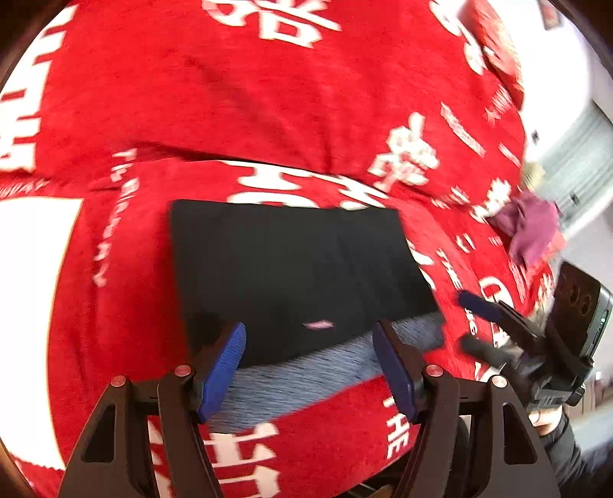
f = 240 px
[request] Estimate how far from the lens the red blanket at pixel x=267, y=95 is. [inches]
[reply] I'd say 11.2 inches.
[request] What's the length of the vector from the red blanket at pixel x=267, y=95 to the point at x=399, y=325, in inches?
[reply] Around 13.8 inches.
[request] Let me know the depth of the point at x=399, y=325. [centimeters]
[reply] I'd estimate 22.4 centimeters.
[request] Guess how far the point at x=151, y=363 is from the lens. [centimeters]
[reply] The camera is 17.2 centimeters from the point at x=151, y=363.
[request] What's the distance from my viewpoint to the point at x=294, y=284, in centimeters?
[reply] Maybe 20.7 centimeters.
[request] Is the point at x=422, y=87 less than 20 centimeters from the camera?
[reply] Nope
